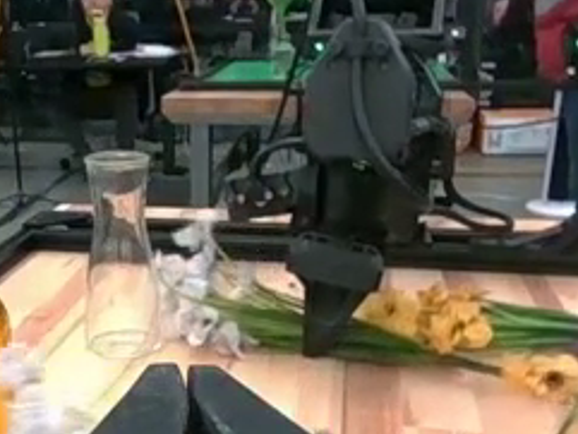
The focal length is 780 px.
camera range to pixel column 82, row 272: 72.2 centimetres
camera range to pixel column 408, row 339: 54.2 centimetres
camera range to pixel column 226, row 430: 8.3 centimetres
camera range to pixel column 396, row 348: 54.9 centimetres
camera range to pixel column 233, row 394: 9.3 centimetres
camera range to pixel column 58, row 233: 79.8 centimetres
